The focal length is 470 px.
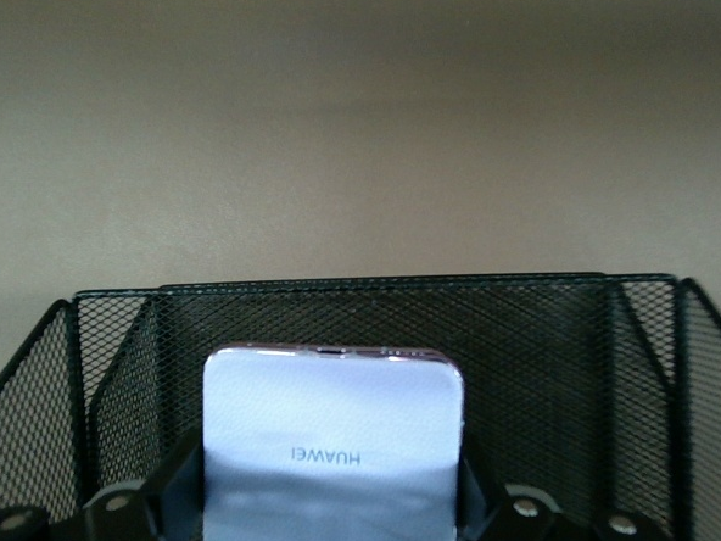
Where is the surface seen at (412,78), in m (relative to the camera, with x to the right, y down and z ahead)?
(0.028, -0.104, 0.255)

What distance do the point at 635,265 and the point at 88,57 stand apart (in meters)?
0.32

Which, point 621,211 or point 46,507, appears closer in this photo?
point 46,507

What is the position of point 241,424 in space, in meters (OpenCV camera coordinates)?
(-0.035, 0.045, 0.138)

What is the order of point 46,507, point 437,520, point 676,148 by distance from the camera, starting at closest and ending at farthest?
point 437,520, point 46,507, point 676,148

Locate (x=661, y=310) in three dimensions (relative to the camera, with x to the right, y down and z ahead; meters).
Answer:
(0.136, 0.018, 0.209)

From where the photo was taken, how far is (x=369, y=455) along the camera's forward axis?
5.29 inches

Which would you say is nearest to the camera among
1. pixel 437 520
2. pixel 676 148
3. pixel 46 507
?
pixel 437 520

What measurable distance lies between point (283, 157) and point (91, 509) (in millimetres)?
192

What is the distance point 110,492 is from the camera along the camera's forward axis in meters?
0.12

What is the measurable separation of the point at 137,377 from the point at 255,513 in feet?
0.41

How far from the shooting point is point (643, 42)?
248 millimetres

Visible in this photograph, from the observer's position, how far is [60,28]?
267 millimetres

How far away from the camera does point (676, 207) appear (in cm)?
24.6

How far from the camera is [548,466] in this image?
0.810 feet

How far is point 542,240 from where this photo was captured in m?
0.25

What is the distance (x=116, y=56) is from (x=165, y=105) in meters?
0.04

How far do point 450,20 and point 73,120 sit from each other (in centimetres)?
21.6

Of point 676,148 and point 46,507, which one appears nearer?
point 46,507

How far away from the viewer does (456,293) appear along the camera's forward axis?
0.25 metres

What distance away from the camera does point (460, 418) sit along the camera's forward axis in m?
0.13

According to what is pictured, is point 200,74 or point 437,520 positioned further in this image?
point 200,74

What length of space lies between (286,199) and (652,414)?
207mm
